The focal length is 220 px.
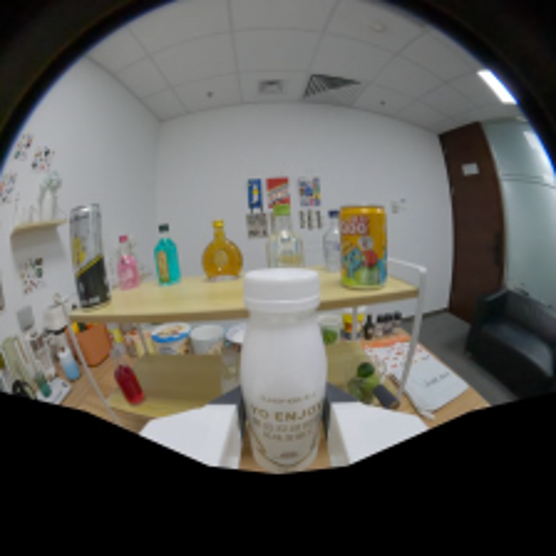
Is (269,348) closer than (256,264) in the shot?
Yes

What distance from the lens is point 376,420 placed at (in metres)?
0.069

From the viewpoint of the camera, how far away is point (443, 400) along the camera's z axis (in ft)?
1.090

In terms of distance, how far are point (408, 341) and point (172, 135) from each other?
258.2cm

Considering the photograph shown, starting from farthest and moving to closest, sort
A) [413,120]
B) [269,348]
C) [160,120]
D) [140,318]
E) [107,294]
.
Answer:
[413,120] → [160,120] → [107,294] → [140,318] → [269,348]

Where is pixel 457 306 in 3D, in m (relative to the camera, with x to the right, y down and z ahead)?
(2.458, 0.370, 2.171)

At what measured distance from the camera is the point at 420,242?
2.144 meters

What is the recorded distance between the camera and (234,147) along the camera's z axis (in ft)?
5.908

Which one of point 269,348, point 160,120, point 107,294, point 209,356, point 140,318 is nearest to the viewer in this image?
point 269,348

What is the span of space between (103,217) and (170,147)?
1.178 meters

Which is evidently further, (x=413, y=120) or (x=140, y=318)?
(x=413, y=120)

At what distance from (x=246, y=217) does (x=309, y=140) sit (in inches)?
40.10

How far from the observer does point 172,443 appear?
0.054 metres

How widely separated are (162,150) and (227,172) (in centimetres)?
81.1

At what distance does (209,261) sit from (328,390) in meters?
0.266

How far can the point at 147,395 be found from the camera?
0.279 metres

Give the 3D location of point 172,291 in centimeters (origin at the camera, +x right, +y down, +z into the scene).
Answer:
(-15.0, 1.7, 28.2)

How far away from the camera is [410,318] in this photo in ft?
7.720

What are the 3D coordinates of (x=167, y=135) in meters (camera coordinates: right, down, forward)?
(-1.180, -1.542, 1.691)

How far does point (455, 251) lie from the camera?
2.175 meters

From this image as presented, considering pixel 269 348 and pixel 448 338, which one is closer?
pixel 269 348

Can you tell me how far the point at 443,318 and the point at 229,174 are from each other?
10.132 feet

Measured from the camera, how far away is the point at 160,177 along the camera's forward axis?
179.2 cm
